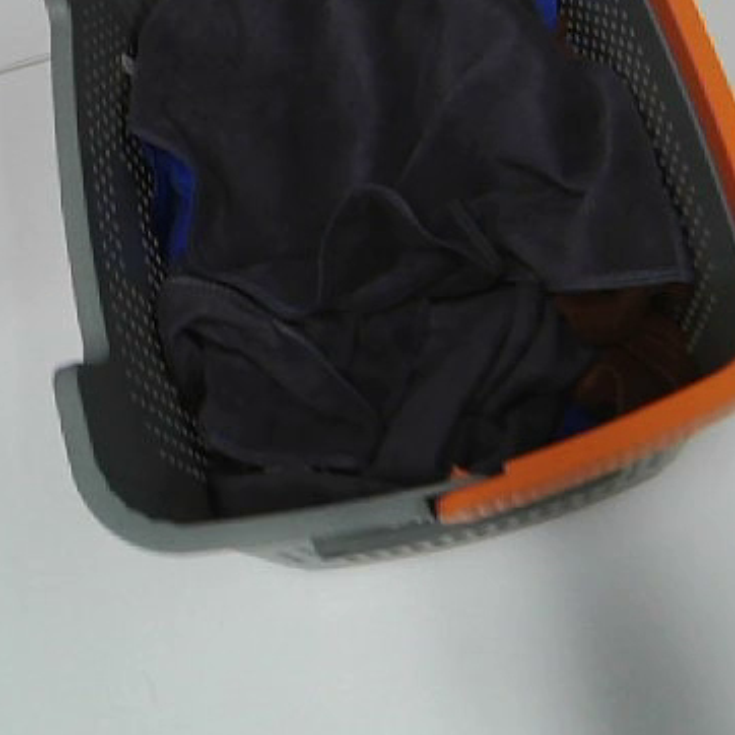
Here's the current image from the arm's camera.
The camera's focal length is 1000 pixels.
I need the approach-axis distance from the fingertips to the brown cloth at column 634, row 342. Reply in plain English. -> Ignoring sideways offset, the brown cloth at column 634, row 342 is ahead of the fingertips along the approach axis by 31.3cm.
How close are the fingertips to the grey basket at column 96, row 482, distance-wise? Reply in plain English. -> The straight-line distance between the gripper tips and the grey basket at column 96, row 482 is 24.6cm.
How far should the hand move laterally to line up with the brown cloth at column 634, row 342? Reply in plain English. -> The lateral move that lines the hand up with the brown cloth at column 634, row 342 is 12.8cm right.
